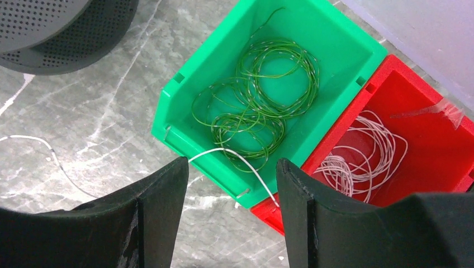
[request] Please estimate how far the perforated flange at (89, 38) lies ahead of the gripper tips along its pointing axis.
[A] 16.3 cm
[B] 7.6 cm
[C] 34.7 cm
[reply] [A]
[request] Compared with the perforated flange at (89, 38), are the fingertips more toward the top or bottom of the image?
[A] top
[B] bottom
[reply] [B]
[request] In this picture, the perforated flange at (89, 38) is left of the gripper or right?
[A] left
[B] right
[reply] [A]
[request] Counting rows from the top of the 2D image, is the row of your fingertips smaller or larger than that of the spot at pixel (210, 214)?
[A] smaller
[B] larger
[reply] [A]
